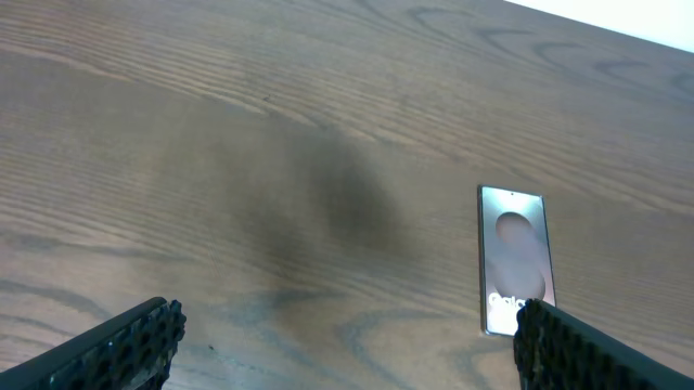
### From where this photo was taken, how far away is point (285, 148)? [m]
approx. 0.392 m

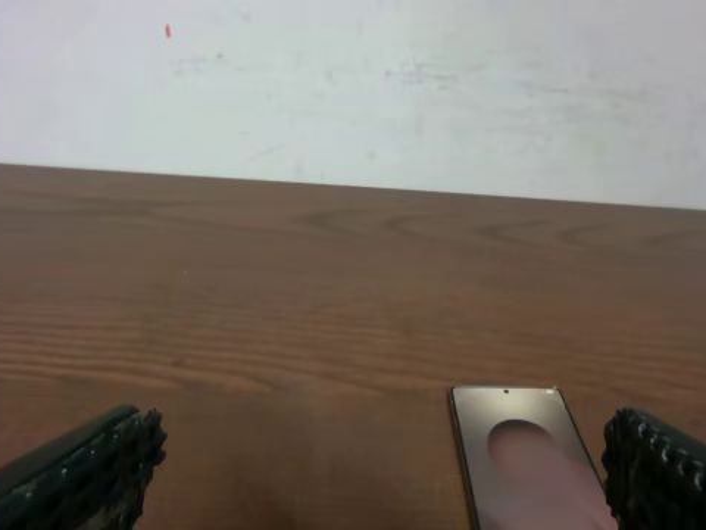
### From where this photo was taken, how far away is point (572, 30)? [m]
approx. 0.514 m

